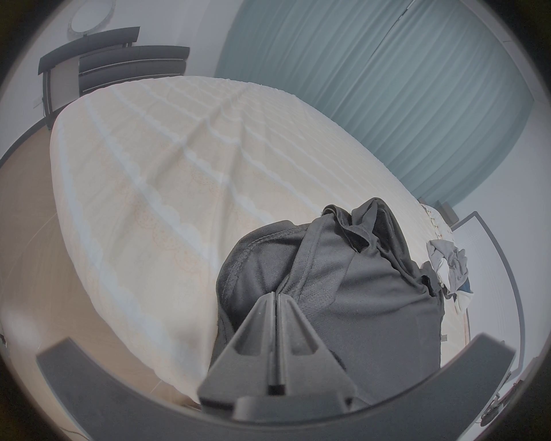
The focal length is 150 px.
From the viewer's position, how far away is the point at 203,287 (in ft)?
0.33

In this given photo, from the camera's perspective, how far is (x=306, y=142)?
0.37 metres

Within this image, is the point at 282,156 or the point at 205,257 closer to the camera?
the point at 205,257

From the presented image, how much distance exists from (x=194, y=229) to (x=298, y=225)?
112 millimetres

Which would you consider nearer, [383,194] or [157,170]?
[157,170]

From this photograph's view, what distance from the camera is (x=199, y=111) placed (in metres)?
0.23

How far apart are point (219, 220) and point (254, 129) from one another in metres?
0.24

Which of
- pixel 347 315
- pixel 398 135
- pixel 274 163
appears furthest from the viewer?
pixel 398 135

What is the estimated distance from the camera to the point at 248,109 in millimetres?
340

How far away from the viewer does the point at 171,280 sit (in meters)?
0.09

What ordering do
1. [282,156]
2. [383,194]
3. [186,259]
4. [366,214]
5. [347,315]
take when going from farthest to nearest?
1. [383,194]
2. [282,156]
3. [366,214]
4. [347,315]
5. [186,259]

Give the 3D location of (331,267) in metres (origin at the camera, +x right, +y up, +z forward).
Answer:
(0.058, -0.049, 0.144)

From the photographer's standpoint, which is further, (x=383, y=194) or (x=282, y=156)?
(x=383, y=194)

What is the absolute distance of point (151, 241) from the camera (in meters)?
0.10

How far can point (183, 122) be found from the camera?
0.649 feet

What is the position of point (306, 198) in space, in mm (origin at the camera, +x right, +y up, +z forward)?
(48, 32, 223)

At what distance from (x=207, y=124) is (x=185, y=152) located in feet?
0.32

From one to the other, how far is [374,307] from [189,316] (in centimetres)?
19.8

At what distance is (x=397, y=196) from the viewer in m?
0.58

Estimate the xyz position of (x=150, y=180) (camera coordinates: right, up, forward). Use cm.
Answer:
(-12.9, 4.1, 12.5)

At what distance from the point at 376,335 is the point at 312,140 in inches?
18.48

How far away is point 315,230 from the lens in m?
0.16

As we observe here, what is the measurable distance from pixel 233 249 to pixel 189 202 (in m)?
0.07
